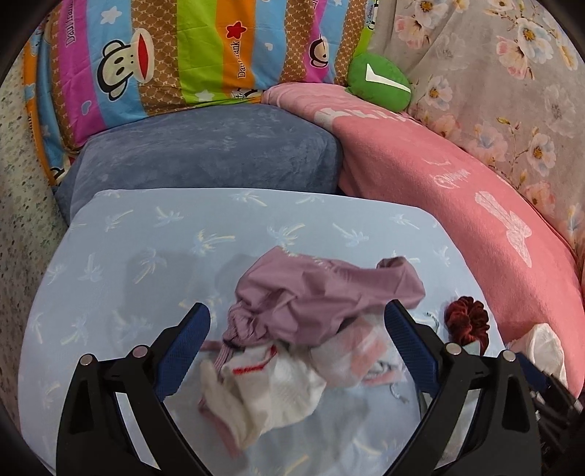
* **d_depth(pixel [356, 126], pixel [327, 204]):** 21.7 cm
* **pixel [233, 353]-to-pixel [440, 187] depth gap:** 25.4 cm
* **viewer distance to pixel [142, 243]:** 23.3 cm
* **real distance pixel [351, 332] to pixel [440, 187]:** 41.9 cm
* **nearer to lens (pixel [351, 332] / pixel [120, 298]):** pixel [351, 332]
